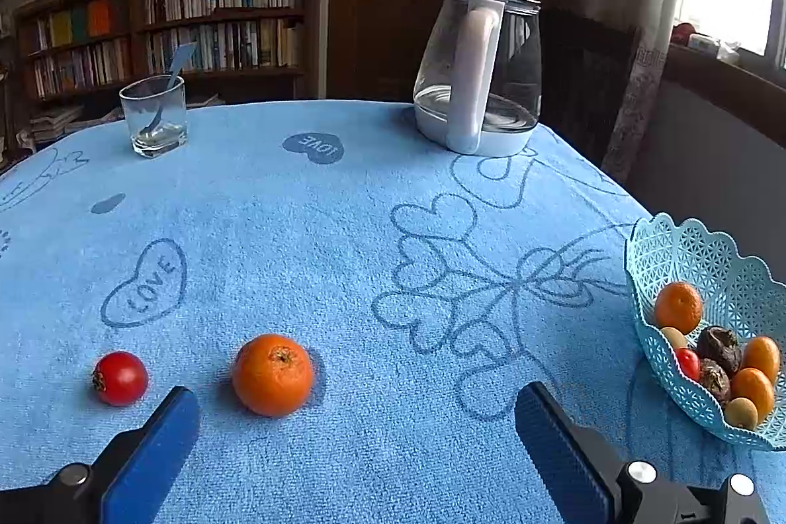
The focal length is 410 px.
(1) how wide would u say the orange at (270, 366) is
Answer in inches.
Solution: 1.5
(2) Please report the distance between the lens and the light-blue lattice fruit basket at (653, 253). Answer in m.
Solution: 0.256
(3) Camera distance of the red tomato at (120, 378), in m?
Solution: 0.170
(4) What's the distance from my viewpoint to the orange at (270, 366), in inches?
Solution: 6.8
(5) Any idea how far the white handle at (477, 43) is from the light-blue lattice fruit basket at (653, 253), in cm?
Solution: 22.8
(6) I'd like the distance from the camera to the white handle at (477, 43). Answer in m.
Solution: 0.303
